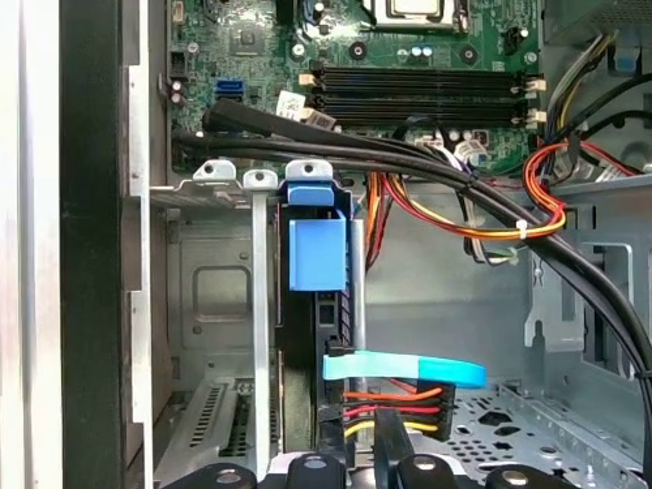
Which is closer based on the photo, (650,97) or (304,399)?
(304,399)

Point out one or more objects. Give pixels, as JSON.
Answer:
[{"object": "flat blue cable", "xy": [407, 369]}]

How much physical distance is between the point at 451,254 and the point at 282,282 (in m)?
0.20

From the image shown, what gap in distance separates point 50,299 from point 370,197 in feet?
0.54

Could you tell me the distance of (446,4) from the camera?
1.086 feet

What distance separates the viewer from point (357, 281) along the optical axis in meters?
0.20

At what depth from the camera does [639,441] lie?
26.2 centimetres

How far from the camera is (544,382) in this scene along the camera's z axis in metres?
0.35

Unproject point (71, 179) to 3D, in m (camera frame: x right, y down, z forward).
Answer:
(-0.082, -0.021, 0.164)

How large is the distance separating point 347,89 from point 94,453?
0.24 metres

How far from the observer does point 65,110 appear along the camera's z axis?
0.16 m

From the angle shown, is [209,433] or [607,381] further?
[607,381]

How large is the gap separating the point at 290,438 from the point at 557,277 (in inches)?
7.60

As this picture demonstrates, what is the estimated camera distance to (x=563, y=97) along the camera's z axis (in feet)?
1.11

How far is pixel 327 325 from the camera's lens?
0.645 ft

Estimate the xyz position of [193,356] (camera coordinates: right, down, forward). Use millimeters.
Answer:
(-86, 73, 337)

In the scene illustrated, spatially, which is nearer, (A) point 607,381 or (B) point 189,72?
(A) point 607,381

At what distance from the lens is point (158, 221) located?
303 mm
